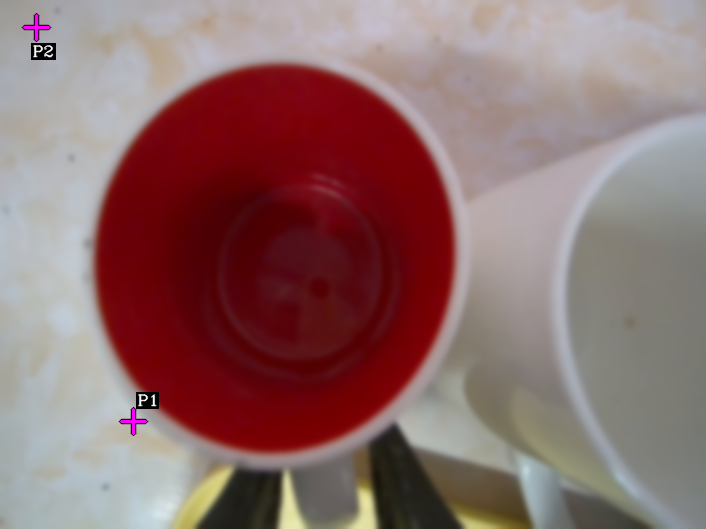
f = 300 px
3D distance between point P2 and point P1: 20.0 cm.
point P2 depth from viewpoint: 13.8 cm.
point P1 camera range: 12.8 cm.
